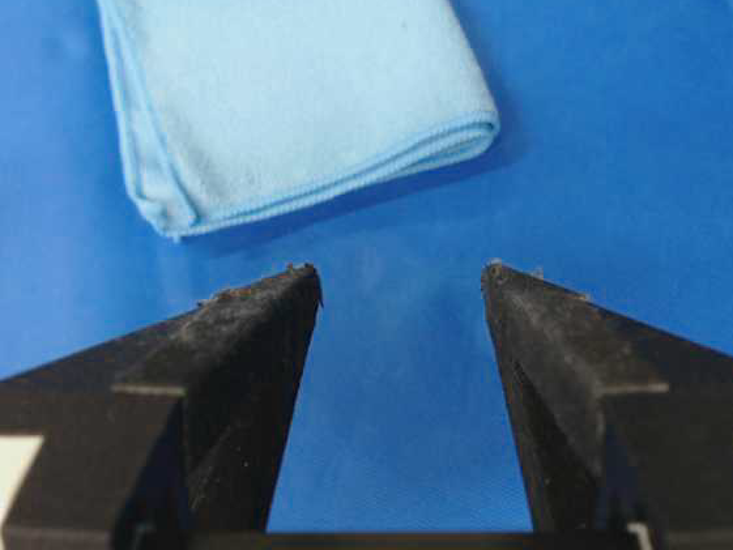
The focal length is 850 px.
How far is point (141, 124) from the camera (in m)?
0.357
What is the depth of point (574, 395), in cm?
9.9
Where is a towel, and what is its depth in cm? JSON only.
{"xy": [294, 67], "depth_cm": 36.6}
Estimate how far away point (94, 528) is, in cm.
7.7
